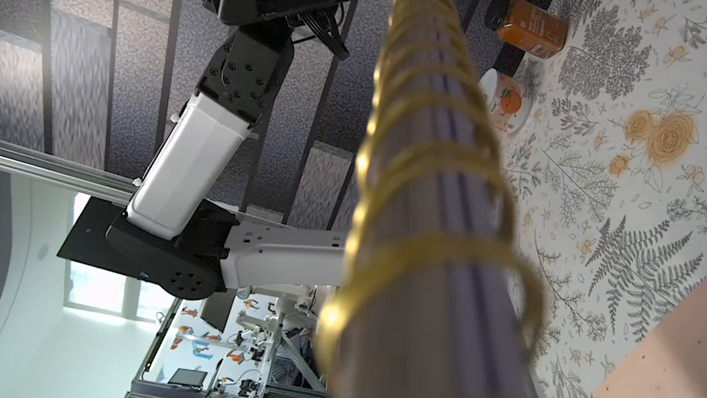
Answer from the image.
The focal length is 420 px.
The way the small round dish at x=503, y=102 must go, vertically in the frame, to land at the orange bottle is up.
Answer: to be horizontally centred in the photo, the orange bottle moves left.
